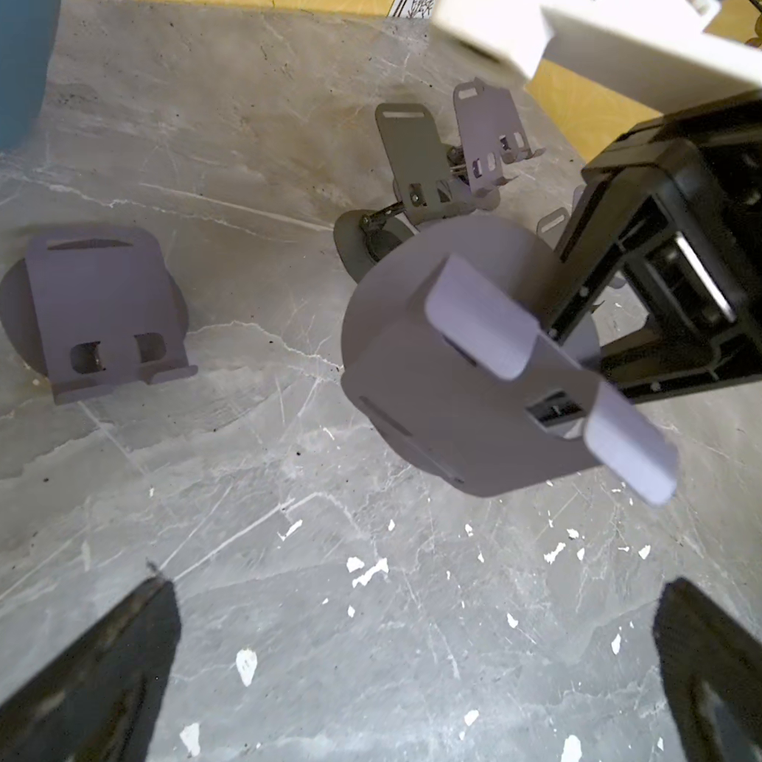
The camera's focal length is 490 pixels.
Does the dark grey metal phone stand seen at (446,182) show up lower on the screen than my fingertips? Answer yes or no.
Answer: No.
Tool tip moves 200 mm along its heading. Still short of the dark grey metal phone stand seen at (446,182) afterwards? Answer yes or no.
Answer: Yes.
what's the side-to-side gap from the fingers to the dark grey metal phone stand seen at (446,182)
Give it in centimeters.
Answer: 2.8 cm right.
